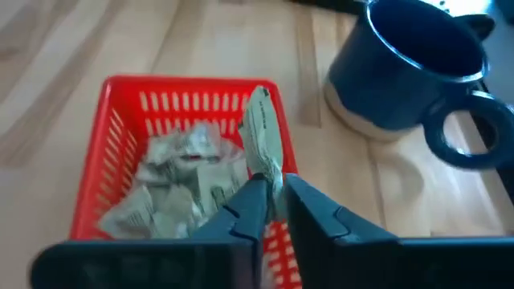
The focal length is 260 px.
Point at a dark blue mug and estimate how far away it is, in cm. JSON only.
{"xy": [409, 67], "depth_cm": 18.0}
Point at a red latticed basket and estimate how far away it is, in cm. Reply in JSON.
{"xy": [148, 104], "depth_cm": 18.0}
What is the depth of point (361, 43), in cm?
20.6
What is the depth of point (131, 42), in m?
0.26
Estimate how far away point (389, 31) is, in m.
0.24
